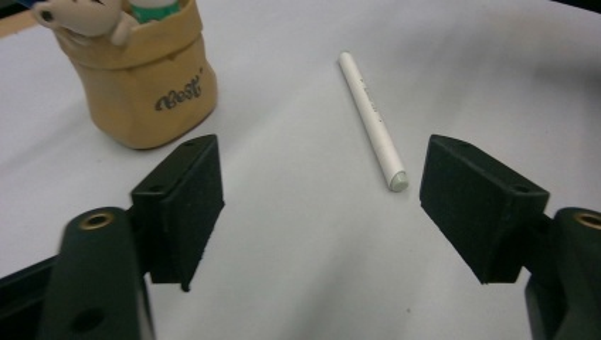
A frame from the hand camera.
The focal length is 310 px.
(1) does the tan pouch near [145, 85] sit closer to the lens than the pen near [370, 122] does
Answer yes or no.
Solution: yes
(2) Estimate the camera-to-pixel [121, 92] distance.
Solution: 17.2 cm
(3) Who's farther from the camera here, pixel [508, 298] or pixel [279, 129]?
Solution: pixel [279, 129]
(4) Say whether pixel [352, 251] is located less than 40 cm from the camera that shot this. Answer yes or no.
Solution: yes
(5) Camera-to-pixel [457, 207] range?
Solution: 9.0 cm
